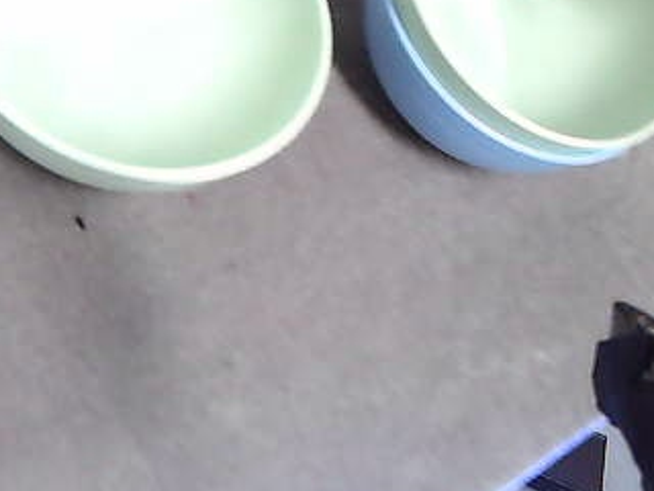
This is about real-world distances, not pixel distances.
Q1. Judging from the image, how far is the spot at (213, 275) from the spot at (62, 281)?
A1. approximately 55 mm

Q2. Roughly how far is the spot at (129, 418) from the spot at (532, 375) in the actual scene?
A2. approximately 167 mm

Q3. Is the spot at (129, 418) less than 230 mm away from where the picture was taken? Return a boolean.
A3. false

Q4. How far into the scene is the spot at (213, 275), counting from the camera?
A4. approximately 340 mm

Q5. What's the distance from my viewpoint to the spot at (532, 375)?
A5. approximately 388 mm

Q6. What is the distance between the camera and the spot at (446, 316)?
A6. approximately 379 mm

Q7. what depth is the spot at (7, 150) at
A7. approximately 321 mm

